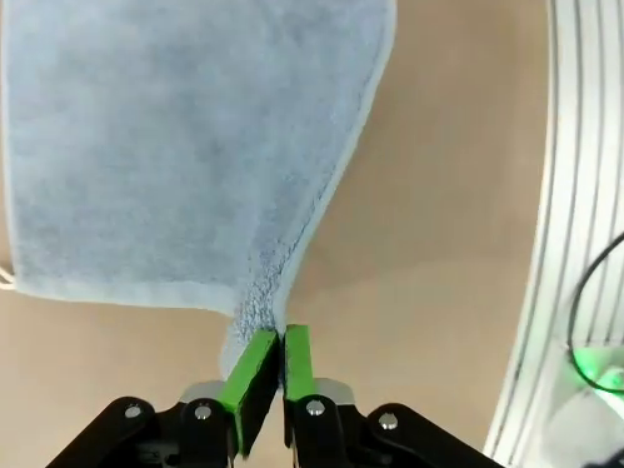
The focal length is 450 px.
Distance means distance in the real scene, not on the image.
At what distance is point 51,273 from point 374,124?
26.2 centimetres

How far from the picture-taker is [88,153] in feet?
0.946

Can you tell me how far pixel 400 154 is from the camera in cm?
28.2

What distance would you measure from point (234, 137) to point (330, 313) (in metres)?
0.135

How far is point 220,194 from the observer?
0.292m

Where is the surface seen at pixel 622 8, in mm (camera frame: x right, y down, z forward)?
(344, -243, 368)

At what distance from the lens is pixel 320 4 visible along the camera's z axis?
0.828 feet

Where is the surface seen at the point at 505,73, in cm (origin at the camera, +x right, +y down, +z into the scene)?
(12.8, -10.4, 26.6)

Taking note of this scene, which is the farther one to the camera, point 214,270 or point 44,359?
point 44,359

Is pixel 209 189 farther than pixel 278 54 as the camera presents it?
Yes

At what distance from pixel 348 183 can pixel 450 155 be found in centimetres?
6.9

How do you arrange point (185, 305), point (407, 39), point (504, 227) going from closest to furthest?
point (407, 39) < point (504, 227) < point (185, 305)

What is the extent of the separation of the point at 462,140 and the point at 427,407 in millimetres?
197

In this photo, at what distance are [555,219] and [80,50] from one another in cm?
45.7

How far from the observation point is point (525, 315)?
0.453 meters

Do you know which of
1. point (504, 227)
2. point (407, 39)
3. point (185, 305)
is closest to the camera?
point (407, 39)

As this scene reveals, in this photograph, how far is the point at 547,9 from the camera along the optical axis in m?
0.253

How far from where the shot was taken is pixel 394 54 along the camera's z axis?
0.267 meters

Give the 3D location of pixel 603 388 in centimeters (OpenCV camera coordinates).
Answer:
(34.1, 17.7, 43.0)

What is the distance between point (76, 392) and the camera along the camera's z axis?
1.107 feet

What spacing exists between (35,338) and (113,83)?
0.222 metres

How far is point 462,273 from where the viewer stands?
299 mm

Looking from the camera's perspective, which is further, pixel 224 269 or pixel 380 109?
pixel 224 269
